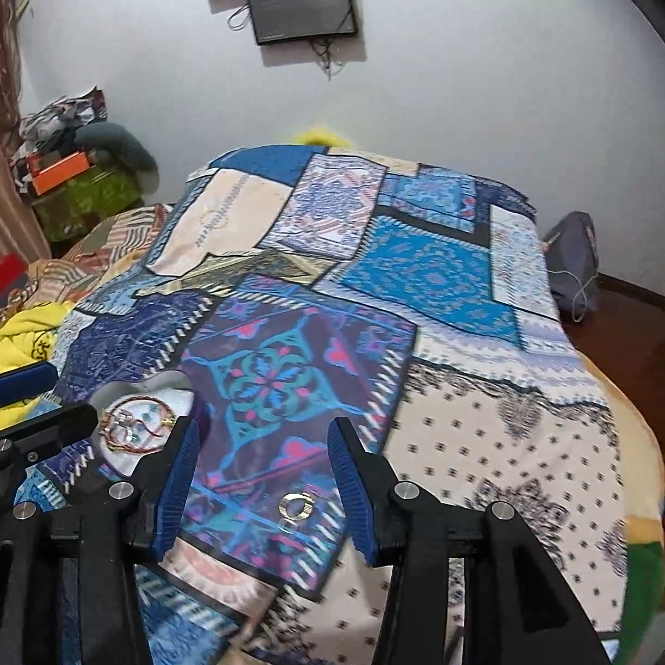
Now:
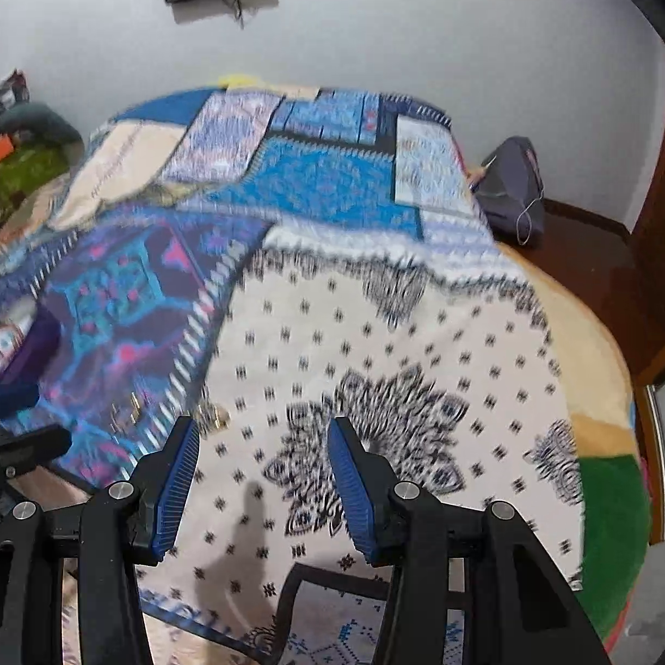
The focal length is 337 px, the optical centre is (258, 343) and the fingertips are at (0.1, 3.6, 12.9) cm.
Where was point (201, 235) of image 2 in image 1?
[359, 335]
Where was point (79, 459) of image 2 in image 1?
[247, 548]
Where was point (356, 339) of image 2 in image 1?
[492, 454]
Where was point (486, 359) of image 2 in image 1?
[581, 475]
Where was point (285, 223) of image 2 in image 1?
[421, 326]
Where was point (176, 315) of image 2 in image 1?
[348, 421]
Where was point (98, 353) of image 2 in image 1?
[261, 445]
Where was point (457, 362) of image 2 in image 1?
[563, 478]
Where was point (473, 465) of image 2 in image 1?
[569, 553]
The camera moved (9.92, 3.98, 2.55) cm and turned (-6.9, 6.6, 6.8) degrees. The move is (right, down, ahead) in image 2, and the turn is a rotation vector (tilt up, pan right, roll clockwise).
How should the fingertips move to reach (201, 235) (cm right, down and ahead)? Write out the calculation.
Match in image 1: (359, 335)
Lens distortion: small
Without the rotation = (359, 335) rotated by (6.9, -6.6, -6.8) degrees = (315, 285)
Parallax in x = 315 - 201 = 114 px
Pixels from centre = 315 - 258 = 57 px
Depth = (focal length × move right - pixels from centre × move ahead) / parallax = (337 × 9.92 - 57 × 2.55) / 114 = (3343.04 - 145.35) / 114 = 3197.69 / 114 = 28.0 cm
Right of the camera ≈ -5.0 cm
Down from the camera ≈ -9.5 cm
Offset = (right, down, depth) - fingertips = (-5.0, -9.5, 28.0) - (0.1, 3.6, 12.9) = (-5.1, -13.1, 15.1) cm
Between the fingers? no
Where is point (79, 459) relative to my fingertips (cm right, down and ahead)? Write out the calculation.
Match in image 1: (247, 548)
Lens distortion: too large to triangulate
Depth by eye ≈ 18.5 cm
Right of the camera ≈ -11.5 cm
Down from the camera ≈ 7.4 cm
Offset = (right, down, depth) - fingertips = (-11.5, 7.4, 18.5) - (0.1, 3.6, 12.9) = (-11.6, 3.8, 5.6) cm
Between the fingers? no
